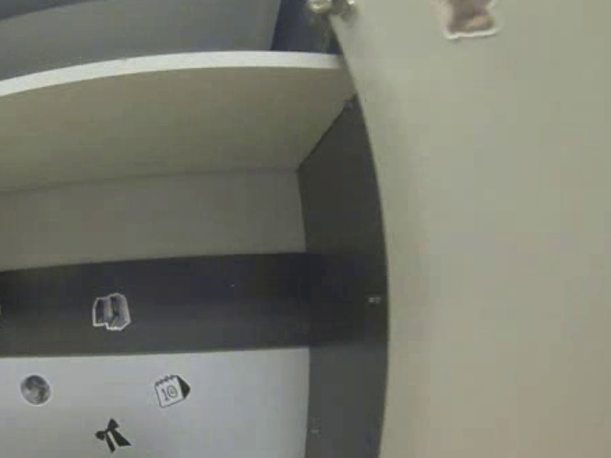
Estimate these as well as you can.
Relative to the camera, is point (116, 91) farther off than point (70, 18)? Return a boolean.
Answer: false
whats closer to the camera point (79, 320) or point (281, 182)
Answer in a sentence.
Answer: Point (79, 320) is in front.
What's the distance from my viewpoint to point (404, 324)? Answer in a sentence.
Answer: It's roughly 10 in from the lens.
